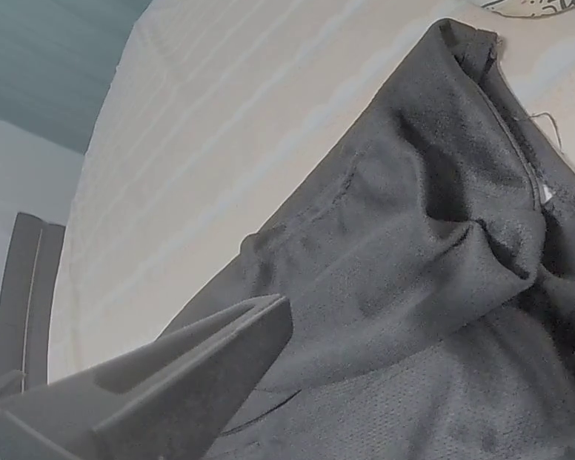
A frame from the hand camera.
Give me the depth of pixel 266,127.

301 mm.

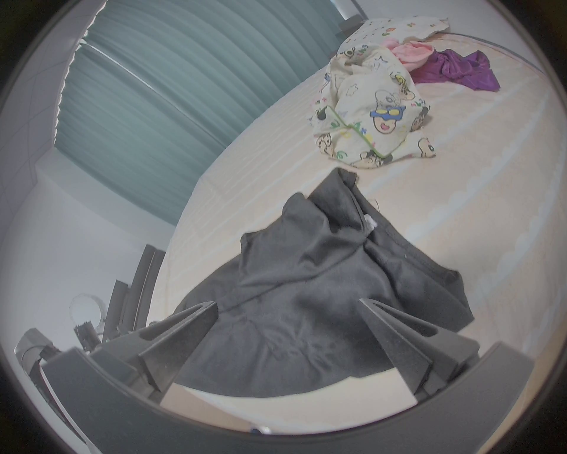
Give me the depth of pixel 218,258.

329 mm.

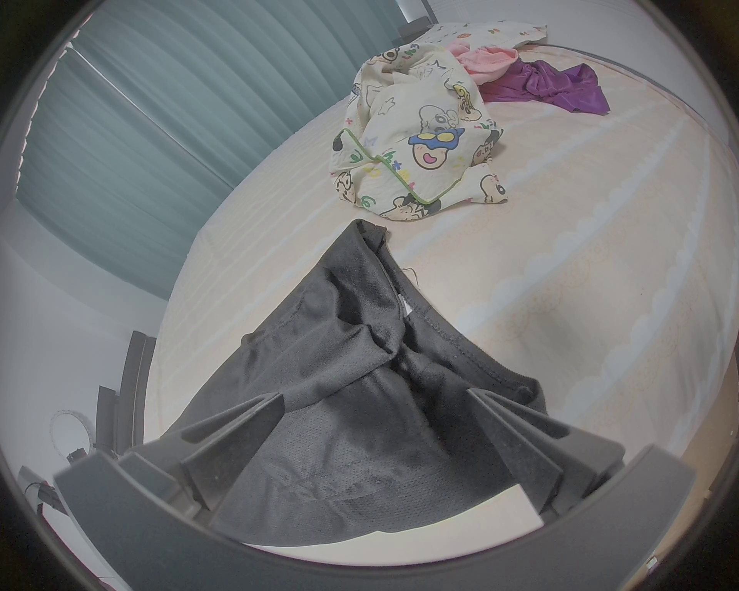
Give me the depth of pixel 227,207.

763 mm.

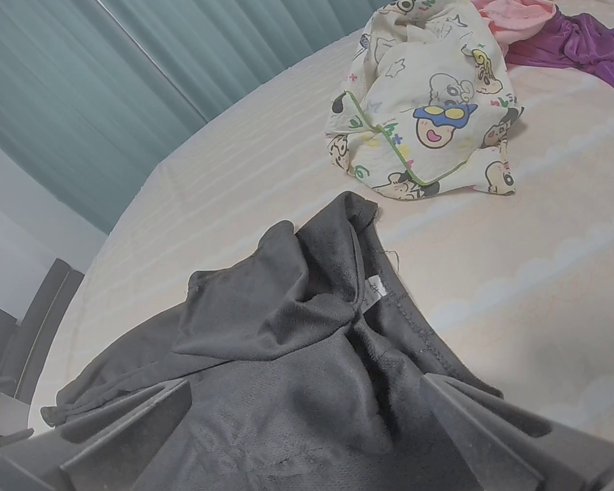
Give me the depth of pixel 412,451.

89 mm.

